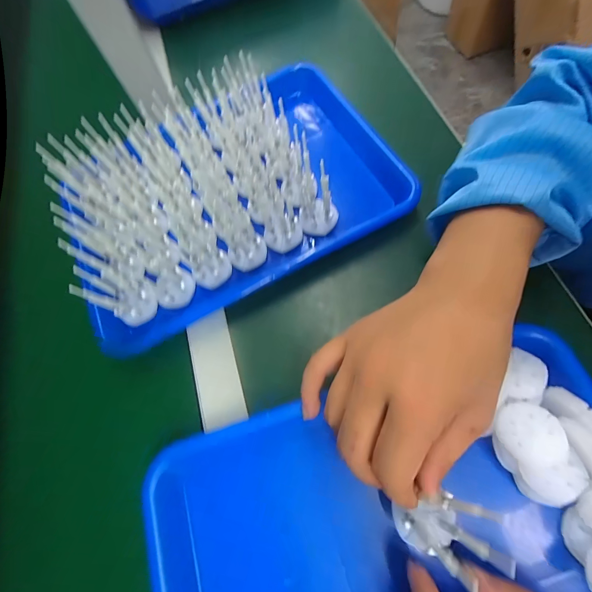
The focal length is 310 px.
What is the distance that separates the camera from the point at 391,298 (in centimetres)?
32.9

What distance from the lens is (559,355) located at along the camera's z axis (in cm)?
22.7

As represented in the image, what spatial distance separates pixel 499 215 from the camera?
0.692 ft

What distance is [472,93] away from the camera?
1.283m

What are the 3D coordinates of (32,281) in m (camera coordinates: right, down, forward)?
(-0.455, -0.024, 0.536)

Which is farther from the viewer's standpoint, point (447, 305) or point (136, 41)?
point (136, 41)

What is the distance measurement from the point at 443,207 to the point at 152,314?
276mm

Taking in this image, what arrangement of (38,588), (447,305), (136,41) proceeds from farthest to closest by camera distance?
(38,588), (136,41), (447,305)

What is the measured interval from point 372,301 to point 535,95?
219mm

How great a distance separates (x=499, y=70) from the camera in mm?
1277

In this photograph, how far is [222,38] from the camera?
0.511 metres

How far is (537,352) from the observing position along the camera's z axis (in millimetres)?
232

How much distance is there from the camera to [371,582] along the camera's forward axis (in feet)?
0.709

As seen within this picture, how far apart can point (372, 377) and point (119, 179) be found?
1.027 ft

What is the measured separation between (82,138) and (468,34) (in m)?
1.867

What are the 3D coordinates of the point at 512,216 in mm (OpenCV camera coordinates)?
(146, -53, 207)

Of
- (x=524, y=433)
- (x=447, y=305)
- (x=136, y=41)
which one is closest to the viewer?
(x=447, y=305)

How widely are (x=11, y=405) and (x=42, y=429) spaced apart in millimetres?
60

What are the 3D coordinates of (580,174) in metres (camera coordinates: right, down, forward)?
(0.202, -0.086, 0.218)

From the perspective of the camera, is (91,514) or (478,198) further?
(91,514)

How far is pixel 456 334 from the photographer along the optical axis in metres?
0.177

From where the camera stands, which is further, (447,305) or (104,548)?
(104,548)

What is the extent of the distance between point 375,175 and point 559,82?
153 mm
